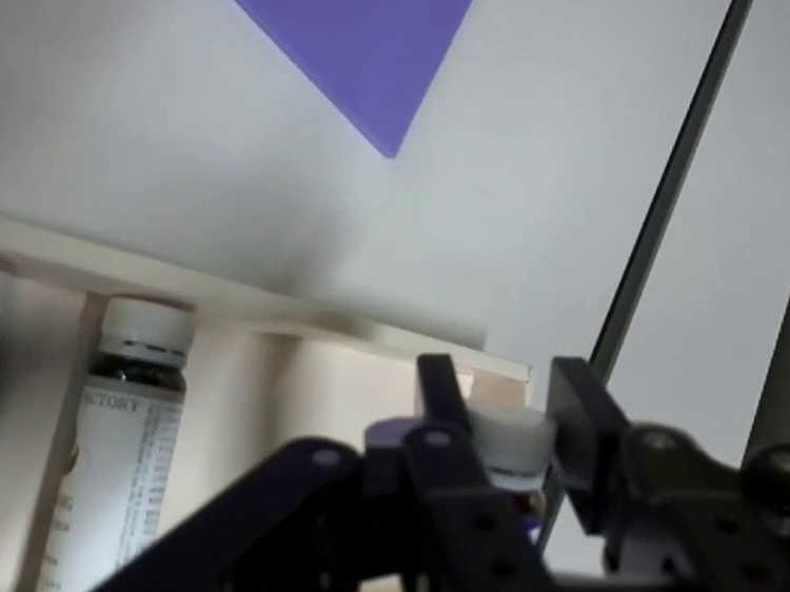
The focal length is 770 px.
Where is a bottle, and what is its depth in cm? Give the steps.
Location: (106, 511)
Edge pixels: (70, 456), (166, 479)
Span in pixels = sqrt((166 - 70)^2 + (479 - 456)^2) = 99 px
Actual span ≈ 2.2 cm
Distance = focal length * actual span / span in pixels = 770 * 2.2 / 99 = 17.1 cm
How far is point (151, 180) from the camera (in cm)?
20.5
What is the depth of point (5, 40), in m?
0.180
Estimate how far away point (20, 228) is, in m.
0.157
